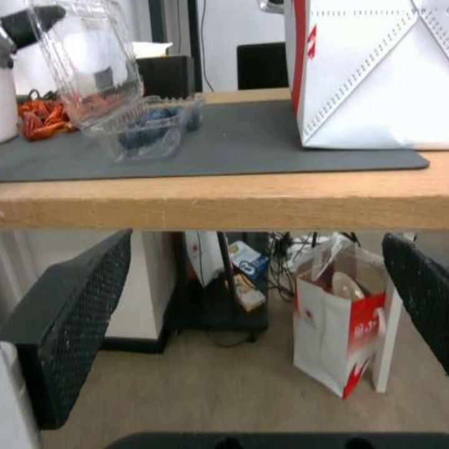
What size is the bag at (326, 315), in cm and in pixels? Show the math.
Physical size ≈ 29.2 cm
Edge pixels: (294, 313), (384, 320)
Size in the image = √((384 − 294)² + (320 − 313)²) = 90 px
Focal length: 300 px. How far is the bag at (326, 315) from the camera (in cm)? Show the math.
Distance from the camera = focal length × physical size / size in the image = 300 × 29.2 / 90 = 97.3 cm
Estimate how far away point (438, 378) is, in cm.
106.7
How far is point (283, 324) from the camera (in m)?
1.304
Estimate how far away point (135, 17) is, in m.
0.952
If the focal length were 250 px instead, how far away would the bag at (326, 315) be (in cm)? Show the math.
Distance from the camera = focal length × physical size / size in the image = 250 × 29.2 / 90 = 81.1 cm
